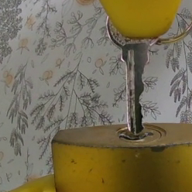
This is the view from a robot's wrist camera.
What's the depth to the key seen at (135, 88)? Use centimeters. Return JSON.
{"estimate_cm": 8}

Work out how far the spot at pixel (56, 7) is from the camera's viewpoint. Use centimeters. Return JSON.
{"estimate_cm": 37}

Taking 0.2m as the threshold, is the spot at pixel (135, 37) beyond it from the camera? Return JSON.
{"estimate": false}

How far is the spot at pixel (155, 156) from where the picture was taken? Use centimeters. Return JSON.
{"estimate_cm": 7}

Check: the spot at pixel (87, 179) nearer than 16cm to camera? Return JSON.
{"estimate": true}

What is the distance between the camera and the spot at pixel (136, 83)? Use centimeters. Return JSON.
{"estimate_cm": 8}

